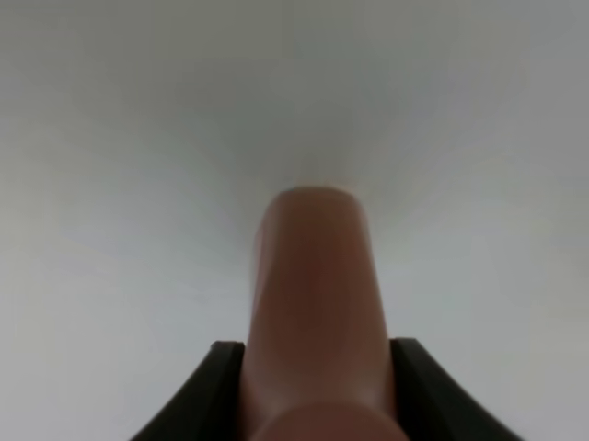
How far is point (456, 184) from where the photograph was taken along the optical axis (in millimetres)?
169

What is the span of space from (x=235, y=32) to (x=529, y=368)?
0.155 meters

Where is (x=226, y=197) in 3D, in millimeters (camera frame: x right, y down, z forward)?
(-20, -6, 168)

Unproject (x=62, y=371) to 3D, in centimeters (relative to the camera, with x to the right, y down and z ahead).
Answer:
(-8.1, 5.4, 19.7)

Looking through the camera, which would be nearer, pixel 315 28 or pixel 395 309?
pixel 315 28

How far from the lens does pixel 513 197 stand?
171 millimetres

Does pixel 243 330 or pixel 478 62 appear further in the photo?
pixel 243 330

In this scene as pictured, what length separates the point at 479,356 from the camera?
0.201 metres

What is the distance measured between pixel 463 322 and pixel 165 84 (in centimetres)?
12.5

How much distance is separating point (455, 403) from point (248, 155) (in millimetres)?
96

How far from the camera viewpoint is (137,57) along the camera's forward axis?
0.148m

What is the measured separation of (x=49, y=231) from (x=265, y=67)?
0.084 meters

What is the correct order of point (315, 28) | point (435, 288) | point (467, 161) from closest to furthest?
point (315, 28) < point (467, 161) < point (435, 288)

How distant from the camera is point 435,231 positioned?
17.6cm

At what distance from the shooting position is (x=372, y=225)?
0.175 metres

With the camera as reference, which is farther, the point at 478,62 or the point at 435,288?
the point at 435,288

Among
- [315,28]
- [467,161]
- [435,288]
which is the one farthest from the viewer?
[435,288]

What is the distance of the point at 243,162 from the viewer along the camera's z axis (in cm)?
16.3

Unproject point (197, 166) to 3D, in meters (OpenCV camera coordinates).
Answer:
(-0.028, -0.015, 0.163)

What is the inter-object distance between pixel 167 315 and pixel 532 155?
12.5 cm

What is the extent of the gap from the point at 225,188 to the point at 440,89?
0.220 feet

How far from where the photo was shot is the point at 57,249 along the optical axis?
0.175 meters

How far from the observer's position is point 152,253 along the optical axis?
17.7 cm
